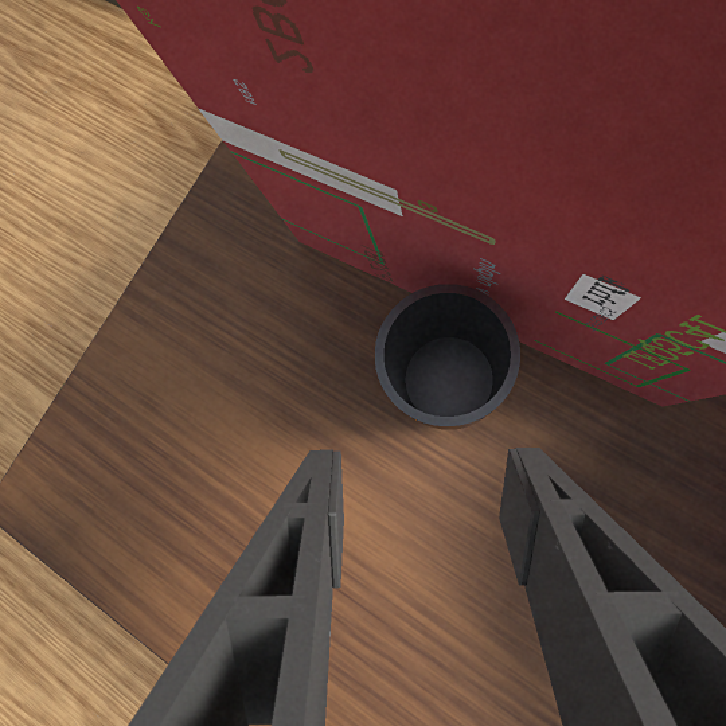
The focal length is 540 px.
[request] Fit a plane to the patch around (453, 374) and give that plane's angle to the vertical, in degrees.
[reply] 90°
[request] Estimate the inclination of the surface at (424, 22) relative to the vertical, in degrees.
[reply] 0°
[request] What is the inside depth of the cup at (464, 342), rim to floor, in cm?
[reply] 7 cm
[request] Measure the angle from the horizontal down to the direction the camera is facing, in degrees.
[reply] 77°
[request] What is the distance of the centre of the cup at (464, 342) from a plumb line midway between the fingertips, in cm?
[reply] 4 cm
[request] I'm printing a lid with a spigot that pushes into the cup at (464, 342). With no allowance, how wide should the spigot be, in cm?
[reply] 4 cm
